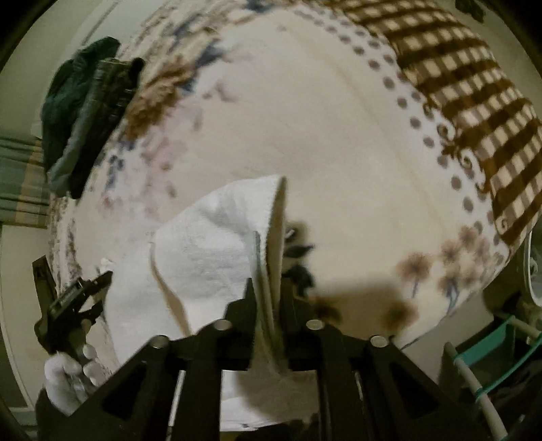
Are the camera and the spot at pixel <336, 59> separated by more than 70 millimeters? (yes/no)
yes
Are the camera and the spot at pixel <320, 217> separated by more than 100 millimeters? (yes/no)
yes
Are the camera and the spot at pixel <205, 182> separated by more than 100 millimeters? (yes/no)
yes
